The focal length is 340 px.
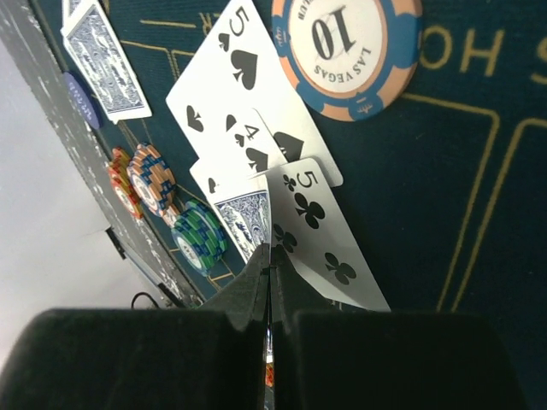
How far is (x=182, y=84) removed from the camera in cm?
14.3

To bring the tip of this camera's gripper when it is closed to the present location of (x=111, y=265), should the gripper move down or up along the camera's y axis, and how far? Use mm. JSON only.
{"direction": "down", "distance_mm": 110}

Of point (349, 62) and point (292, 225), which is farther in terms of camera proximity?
point (292, 225)

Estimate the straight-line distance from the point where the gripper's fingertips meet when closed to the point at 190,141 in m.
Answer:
0.07

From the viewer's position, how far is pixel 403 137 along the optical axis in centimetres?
8.0

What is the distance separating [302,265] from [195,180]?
83mm

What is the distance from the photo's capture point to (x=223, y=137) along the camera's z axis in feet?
0.46

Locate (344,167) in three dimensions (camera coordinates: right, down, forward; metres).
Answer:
(0.021, -0.012, 0.100)

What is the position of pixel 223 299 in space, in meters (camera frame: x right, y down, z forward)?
(-0.013, 0.023, 0.086)

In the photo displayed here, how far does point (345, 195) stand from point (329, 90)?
1.36 inches

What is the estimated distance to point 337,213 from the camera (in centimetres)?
11.3

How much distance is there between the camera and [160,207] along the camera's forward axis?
0.715ft

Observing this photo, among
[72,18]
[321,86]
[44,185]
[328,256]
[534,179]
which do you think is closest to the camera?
[534,179]

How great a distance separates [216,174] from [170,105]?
0.133 feet

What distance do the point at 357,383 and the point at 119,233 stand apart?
682 mm

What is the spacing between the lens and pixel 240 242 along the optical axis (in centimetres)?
18.8

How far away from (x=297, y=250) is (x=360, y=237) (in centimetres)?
4.0

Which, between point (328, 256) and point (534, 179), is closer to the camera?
point (534, 179)

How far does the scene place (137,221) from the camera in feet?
1.40

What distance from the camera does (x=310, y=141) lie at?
0.10 m

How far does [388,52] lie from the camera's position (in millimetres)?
69

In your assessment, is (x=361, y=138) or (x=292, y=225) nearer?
(x=361, y=138)

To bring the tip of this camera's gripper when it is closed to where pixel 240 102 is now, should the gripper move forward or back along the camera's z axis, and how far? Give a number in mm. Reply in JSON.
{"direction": "back", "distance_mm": 29}

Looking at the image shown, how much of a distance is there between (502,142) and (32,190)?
27.72 inches

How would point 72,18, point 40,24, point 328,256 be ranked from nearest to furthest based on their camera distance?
point 328,256 < point 72,18 < point 40,24

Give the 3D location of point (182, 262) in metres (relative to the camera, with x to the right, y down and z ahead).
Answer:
(-0.090, 0.054, 0.331)

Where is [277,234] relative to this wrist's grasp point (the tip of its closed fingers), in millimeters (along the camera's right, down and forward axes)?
(3, -8, 2)
